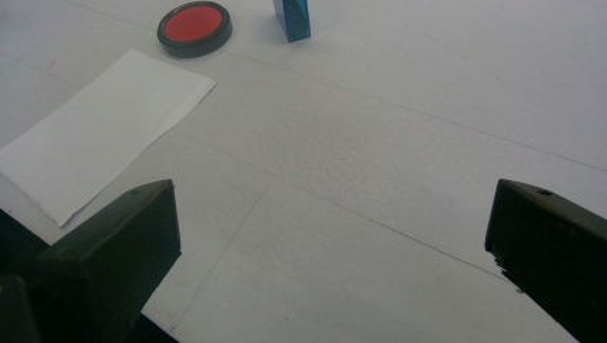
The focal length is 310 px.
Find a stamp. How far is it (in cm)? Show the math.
Location: (291, 17)
Endpoints: (280, 21), (308, 18)
Apparent span = √((308 − 280)² + (21 − 18)²) = 28 px
Real span ≈ 2.5 cm
Depth = focal length × real span ÷ apparent span = 310 × 2.5 ÷ 28 = 27.7 cm
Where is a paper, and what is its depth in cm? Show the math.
Location: (108, 132)
Endpoints: (25, 193), (169, 65)
Apparent span = √((169 − 25)² + (193 − 65)²) = 193 px
Real span ≈ 14.9 cm
Depth = focal length × real span ÷ apparent span = 310 × 14.9 ÷ 193 = 23.9 cm
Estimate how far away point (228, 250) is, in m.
0.19
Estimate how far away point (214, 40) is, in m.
0.28
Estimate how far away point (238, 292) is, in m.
0.17
